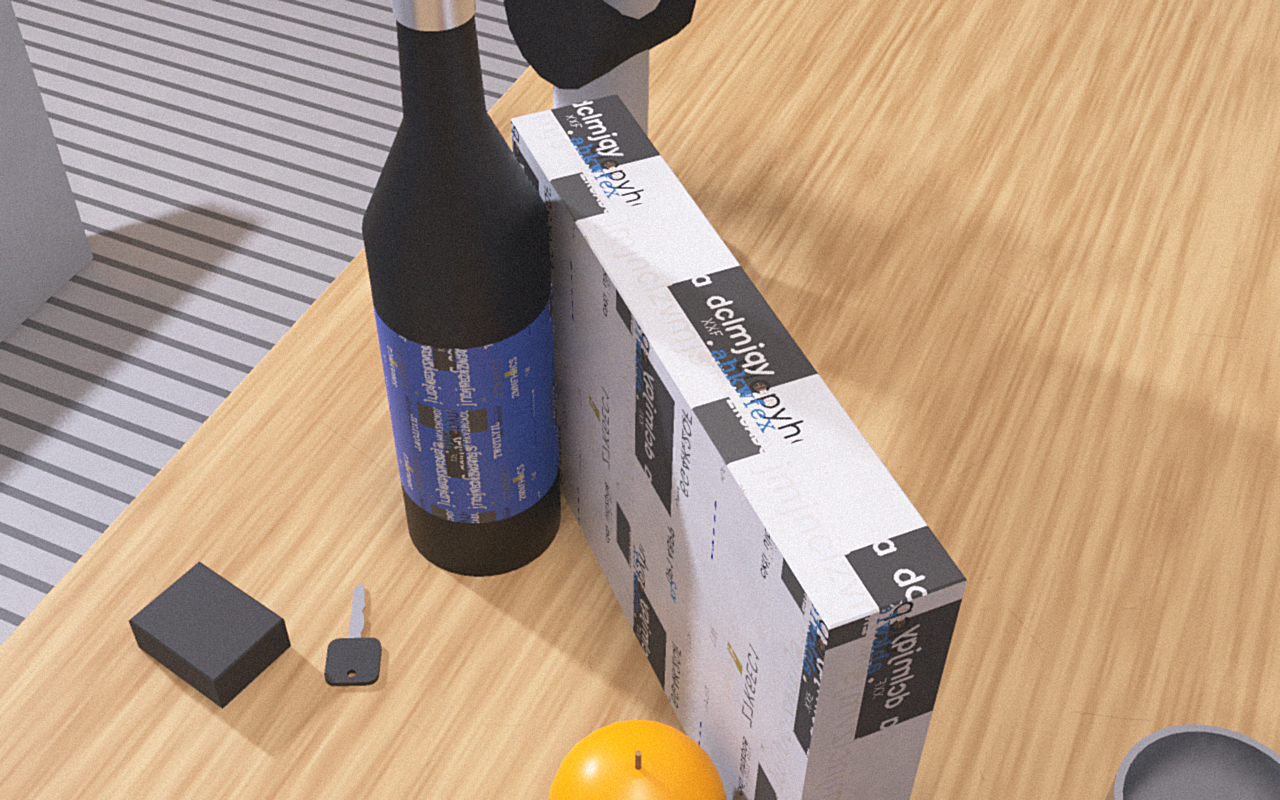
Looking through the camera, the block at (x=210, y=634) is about 68 cm away.
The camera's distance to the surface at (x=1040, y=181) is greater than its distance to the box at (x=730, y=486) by 43 cm.
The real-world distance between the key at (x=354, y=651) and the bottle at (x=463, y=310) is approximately 18 cm.
